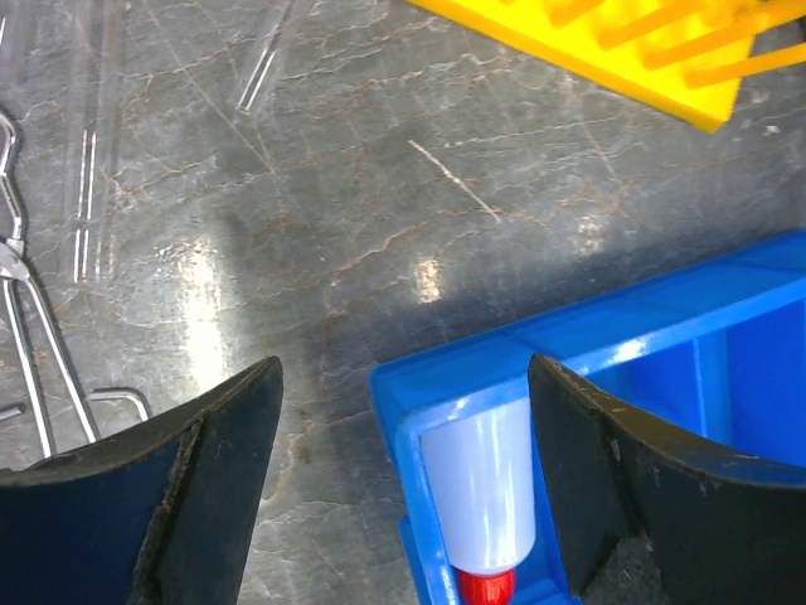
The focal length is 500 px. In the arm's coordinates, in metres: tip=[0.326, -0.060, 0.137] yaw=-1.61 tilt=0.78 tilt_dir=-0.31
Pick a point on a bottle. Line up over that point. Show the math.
Bottle: at (476, 456)
Where the gripper would land: (347, 307)
Gap right in the picture ≈ 0.055 m
Gap up in the picture ≈ -0.070 m
Picture right, in the arm's axes = (cos(yaw), sin(yaw)) = (cos(-1.61), sin(-1.61)) = (-0.039, -0.999)
Picture up, in the arm's axes = (-sin(yaw), cos(yaw)) = (0.999, -0.039)
Move = gap right · picture right + gap up · picture up = 0.055 · (-0.039, -0.999) + (-0.070) · (0.999, -0.039) = (-0.072, -0.052) m
Goal = tip + move = (0.326, -0.060) + (-0.072, -0.052) = (0.254, -0.112) m
Length of the move = √((-0.072)² + (-0.052)²) = 0.089 m
Lined up before moving (within 0.02 m)? 0.089 ≥ 0.02, so no
